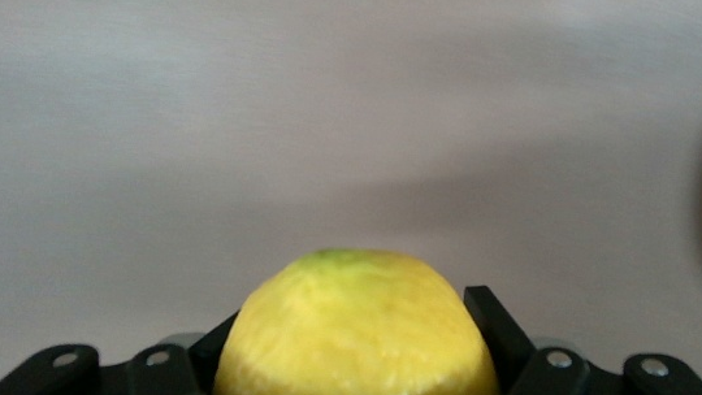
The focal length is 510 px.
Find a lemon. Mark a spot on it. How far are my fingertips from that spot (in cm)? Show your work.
Where the fingertips would meet: pixel (380, 315), depth: about 16.4 cm
Lemon: pixel (358, 341), depth: about 10.1 cm
Ahead = object depth - fingertip depth = 10.1 - 16.4 = -6.3 cm
Right of the fingertips: about -0.1 cm
Down from the fingertips: about -1.9 cm
Distance = sqrt(ahead^2 + right^2 + down^2) = sqrt((-6.3)^2 + (-0.1)^2 + (-1.9)^2) = 6.6 cm
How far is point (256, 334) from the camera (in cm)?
10.7
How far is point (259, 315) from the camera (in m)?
0.11
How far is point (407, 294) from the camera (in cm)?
11.5
